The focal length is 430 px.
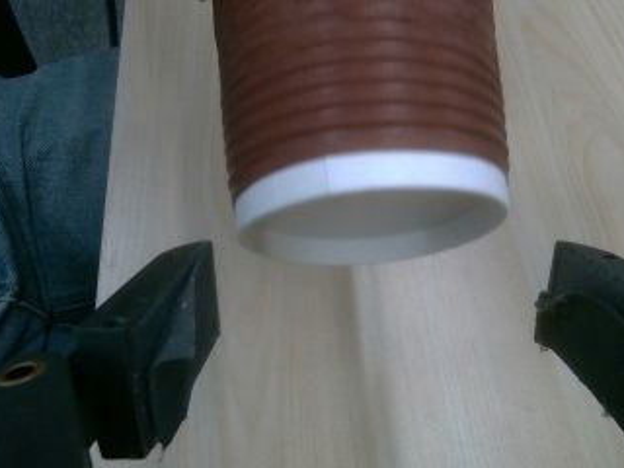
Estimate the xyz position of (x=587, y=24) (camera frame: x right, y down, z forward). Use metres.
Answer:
(0.173, -0.132, 0.252)

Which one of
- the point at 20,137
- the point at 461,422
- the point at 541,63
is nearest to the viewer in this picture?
the point at 461,422

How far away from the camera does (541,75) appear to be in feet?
0.773

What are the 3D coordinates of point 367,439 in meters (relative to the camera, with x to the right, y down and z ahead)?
(0.022, 0.080, 0.162)

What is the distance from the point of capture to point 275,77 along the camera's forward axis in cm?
7.6

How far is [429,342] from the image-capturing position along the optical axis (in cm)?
17.7

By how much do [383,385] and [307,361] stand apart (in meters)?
0.032

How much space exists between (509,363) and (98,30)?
1224mm

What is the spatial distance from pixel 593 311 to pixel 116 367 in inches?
3.20

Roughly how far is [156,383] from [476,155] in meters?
0.066

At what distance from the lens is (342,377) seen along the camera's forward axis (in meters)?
0.172

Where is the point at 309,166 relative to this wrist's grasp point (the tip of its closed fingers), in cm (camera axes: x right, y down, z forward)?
(-1.7, -1.8, -3.9)

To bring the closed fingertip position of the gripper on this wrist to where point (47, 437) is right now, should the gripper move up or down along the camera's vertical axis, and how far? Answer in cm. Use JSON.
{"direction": "down", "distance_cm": 1.7}

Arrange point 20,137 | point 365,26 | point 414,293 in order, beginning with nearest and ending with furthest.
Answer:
1. point 365,26
2. point 414,293
3. point 20,137

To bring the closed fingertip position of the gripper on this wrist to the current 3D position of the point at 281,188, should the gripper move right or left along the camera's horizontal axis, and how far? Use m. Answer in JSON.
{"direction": "left", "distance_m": 0.022}

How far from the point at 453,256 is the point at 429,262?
0.012 metres

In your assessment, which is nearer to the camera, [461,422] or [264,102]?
[264,102]

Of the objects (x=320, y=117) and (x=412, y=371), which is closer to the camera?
(x=320, y=117)

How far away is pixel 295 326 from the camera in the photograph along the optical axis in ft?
0.589

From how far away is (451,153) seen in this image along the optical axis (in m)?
0.072

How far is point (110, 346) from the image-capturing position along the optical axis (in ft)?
0.207

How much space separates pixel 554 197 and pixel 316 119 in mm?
179

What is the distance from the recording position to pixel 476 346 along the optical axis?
17.6 centimetres

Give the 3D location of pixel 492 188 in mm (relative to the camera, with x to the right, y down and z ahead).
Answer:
(34, -9, 77)

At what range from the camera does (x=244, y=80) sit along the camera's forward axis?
0.266 feet

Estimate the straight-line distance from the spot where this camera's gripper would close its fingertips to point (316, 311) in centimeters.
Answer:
7.7

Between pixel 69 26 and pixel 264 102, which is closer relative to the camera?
pixel 264 102
